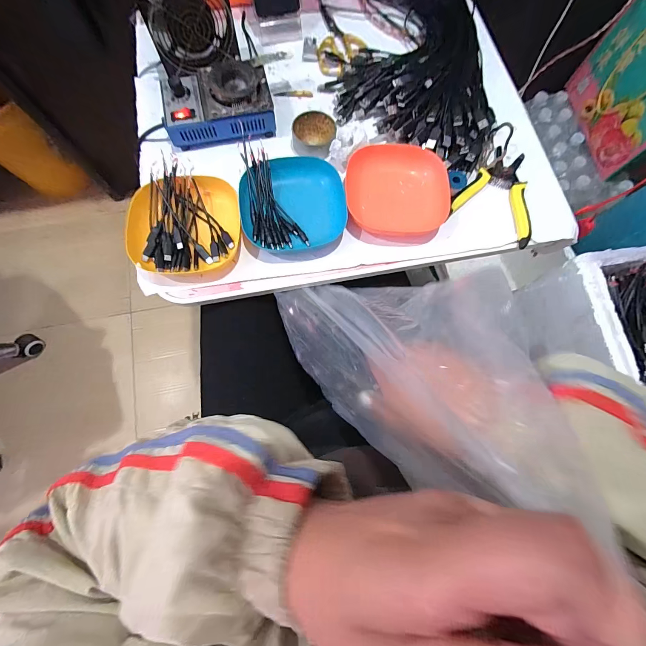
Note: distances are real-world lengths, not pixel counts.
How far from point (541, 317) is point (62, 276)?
4.090 ft

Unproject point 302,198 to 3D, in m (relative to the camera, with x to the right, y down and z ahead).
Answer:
(-0.028, -0.170, 0.431)

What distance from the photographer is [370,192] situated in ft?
1.474

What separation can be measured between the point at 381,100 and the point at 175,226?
1.146 feet

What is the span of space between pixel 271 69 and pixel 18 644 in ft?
2.248

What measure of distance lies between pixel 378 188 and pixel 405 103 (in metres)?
0.131

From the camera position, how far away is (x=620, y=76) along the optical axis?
28.70 inches

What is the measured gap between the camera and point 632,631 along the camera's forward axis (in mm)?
72

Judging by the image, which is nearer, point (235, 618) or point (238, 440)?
point (235, 618)

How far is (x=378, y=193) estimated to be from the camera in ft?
1.478

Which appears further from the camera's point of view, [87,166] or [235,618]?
[87,166]

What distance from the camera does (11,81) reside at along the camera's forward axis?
0.686 meters

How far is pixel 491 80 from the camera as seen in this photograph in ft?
1.655

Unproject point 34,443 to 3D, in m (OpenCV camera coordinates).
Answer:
(-0.834, 0.349, 0.909)

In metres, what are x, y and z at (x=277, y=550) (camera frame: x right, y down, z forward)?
(-0.020, 0.100, 0.138)

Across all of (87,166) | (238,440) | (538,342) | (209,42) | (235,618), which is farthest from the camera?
(87,166)

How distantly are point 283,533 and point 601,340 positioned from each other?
19.76 inches

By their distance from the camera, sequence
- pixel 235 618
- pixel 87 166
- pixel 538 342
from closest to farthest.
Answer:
pixel 235 618 → pixel 538 342 → pixel 87 166

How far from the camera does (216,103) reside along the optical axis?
438 mm

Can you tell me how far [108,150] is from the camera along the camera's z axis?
85.8cm

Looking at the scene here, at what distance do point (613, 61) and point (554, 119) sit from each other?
0.153 m

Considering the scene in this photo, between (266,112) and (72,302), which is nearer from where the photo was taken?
(266,112)

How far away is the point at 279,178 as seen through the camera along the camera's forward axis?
43.6cm
